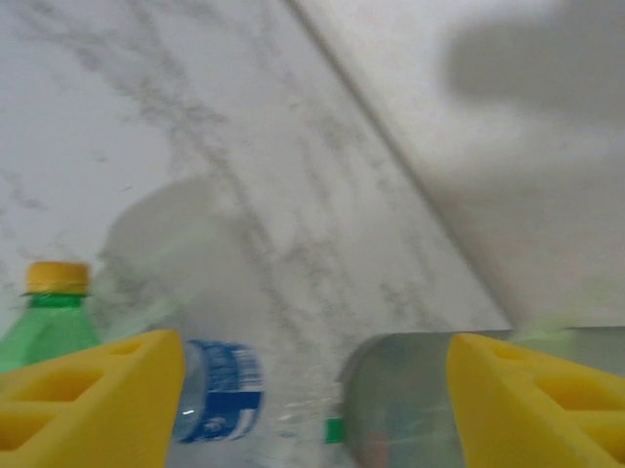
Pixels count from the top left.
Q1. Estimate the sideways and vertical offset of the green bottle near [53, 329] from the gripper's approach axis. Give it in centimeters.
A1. left: 14.2 cm; down: 7.4 cm

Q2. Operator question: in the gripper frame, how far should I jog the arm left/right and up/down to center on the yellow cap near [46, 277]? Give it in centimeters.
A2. left: 14.3 cm; down: 4.7 cm

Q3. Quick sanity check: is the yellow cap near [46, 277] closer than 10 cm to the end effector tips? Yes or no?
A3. no

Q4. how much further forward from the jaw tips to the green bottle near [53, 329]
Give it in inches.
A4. 3.2 in

